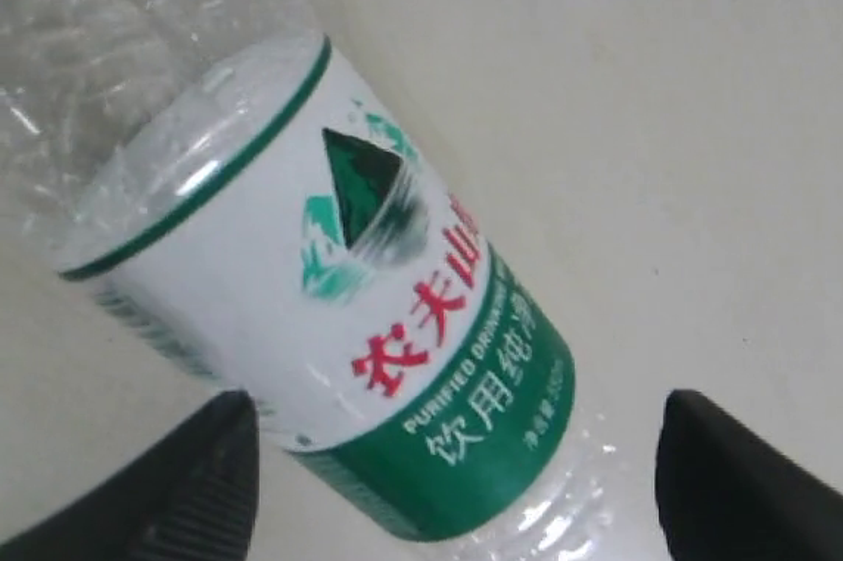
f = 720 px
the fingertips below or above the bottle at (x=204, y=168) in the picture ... below
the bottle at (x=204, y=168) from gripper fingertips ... 5.9 cm
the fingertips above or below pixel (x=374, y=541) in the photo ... above
